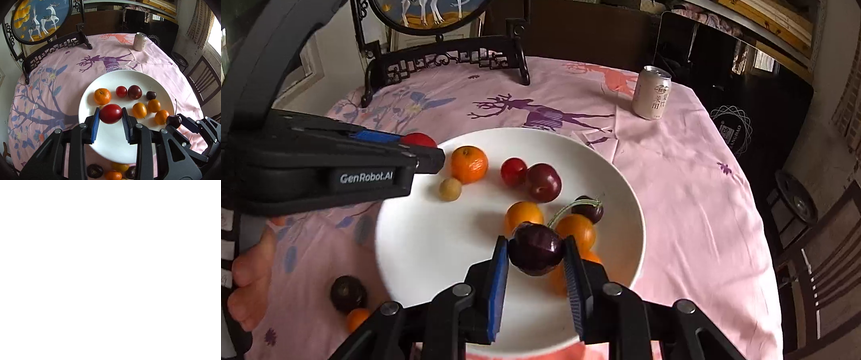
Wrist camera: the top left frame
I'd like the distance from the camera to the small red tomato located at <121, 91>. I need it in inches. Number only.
8.7
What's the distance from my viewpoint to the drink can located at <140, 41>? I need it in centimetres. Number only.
35.1
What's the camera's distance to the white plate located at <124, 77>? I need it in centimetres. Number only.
26.1
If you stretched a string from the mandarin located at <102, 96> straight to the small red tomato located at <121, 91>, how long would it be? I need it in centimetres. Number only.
5.2
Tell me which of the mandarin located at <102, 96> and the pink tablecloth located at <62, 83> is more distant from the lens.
pink tablecloth
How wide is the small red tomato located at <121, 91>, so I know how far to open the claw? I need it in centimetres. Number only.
3.1
